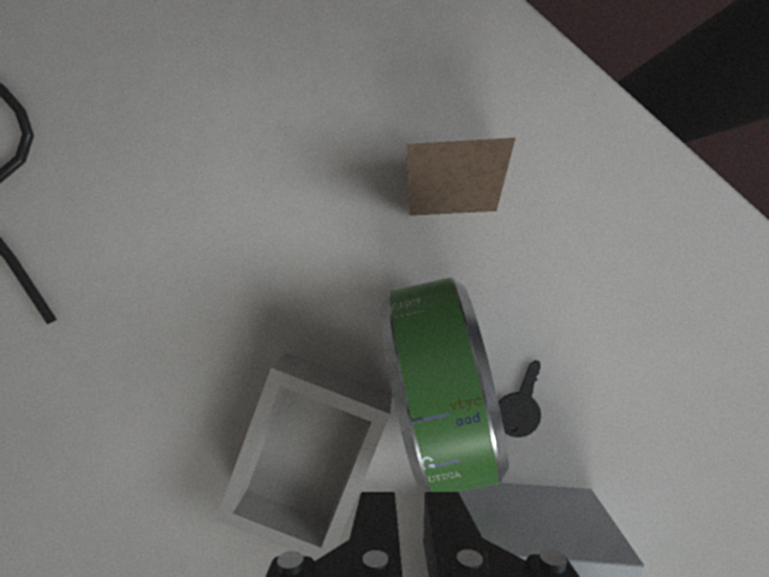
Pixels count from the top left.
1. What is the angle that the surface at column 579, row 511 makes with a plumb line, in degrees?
Roughly 0 deg.
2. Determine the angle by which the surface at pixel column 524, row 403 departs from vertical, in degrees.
Roughly 89 deg.
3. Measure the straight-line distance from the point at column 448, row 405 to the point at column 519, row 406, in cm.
Roughly 9.7 cm.
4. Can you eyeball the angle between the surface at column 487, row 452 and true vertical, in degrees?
Roughly 71 deg.
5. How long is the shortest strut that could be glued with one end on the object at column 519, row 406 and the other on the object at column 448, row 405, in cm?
Roughly 1.3 cm.
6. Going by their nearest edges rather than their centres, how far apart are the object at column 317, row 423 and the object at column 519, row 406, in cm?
Roughly 5.3 cm.
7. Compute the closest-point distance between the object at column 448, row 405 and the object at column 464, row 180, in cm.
Roughly 3.9 cm.
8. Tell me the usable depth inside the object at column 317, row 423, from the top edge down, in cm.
Roughly 2.2 cm.
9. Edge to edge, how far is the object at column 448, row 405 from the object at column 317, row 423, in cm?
Roughly 0.9 cm.
